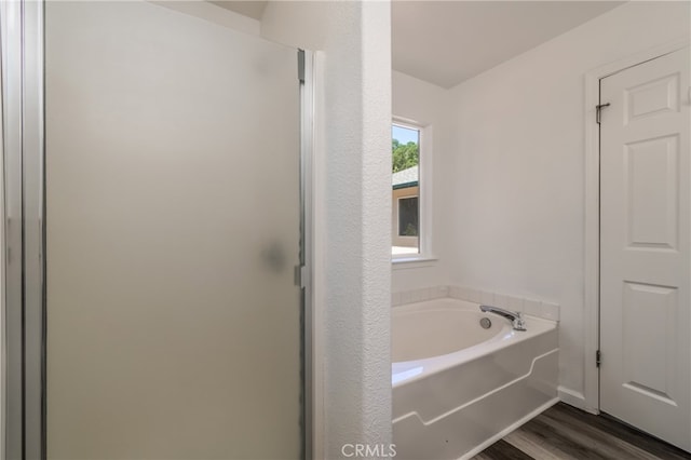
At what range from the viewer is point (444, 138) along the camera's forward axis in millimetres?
2646

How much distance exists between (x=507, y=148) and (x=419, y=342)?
1.62 meters

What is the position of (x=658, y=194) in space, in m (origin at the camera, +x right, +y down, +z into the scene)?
(1.60, -0.18, 1.53)

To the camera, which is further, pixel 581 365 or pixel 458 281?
pixel 458 281

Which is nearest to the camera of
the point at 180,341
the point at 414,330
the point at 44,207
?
the point at 44,207

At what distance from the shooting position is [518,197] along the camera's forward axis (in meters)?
2.18

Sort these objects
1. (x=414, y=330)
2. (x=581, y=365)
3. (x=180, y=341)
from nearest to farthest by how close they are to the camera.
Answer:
(x=180, y=341) < (x=581, y=365) < (x=414, y=330)

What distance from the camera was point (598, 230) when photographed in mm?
1763

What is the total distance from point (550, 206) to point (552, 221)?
102mm

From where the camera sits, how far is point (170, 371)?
881 millimetres

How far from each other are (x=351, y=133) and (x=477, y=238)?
6.26ft

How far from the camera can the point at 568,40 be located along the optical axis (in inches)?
74.5

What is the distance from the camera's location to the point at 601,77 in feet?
5.71

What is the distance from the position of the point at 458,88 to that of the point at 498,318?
1.90m

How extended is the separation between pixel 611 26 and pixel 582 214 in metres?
1.07

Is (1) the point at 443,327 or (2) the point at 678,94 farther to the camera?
(1) the point at 443,327

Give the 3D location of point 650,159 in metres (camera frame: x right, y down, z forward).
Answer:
(1.58, -0.37, 1.56)

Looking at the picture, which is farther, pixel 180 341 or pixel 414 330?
pixel 414 330

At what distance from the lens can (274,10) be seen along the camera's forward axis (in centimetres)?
157

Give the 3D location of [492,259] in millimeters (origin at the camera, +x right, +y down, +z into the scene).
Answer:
(1155, 233, 2348)

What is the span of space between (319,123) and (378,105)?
10.6 inches

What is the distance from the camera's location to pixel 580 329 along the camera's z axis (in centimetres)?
186

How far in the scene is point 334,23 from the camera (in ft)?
3.28
